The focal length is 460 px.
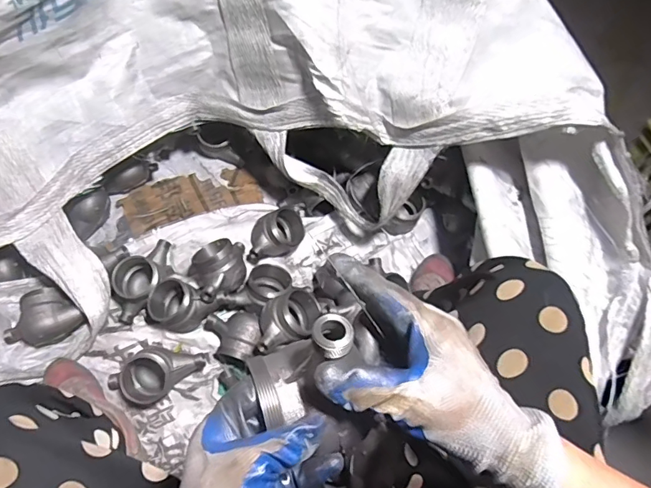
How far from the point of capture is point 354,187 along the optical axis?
95.7cm

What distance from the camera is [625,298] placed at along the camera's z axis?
2.416 ft

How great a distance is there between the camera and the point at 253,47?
30.41 inches

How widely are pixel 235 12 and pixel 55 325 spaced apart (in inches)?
23.79

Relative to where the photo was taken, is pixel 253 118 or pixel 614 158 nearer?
pixel 614 158

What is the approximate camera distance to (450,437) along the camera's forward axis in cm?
27.2

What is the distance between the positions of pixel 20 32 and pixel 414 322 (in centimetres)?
69.3

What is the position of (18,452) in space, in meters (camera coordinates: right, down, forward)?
(-0.237, 0.161, 0.337)

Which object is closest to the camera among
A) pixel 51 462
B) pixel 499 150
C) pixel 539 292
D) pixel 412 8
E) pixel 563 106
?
pixel 51 462

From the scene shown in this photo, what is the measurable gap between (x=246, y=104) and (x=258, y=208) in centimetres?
21.9

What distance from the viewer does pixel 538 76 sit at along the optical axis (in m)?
0.701

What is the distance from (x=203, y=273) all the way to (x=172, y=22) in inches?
17.56

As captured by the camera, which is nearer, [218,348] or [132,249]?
[218,348]

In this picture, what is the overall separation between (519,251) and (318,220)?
38.7 centimetres

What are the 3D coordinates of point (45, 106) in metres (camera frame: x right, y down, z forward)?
(-0.466, -0.228, 0.728)

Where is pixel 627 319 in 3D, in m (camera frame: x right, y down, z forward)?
(0.449, 0.114, 0.734)

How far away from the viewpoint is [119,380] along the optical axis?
73.0 cm

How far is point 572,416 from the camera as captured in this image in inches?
16.08

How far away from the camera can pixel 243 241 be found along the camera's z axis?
0.915m

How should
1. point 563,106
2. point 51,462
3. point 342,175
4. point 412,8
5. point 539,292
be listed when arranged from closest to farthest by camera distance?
point 51,462
point 539,292
point 563,106
point 412,8
point 342,175

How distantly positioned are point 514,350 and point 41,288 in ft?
2.492

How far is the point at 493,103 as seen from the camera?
71.4 centimetres

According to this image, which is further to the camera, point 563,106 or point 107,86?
point 107,86
